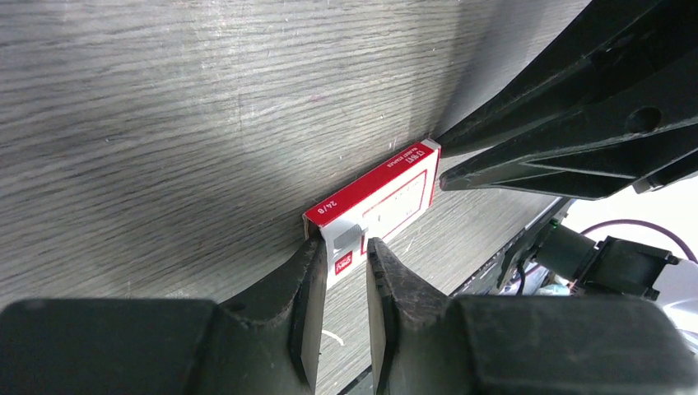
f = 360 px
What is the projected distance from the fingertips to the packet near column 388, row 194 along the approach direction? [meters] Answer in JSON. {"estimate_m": 0.015}
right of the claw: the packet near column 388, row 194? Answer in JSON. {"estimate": true}
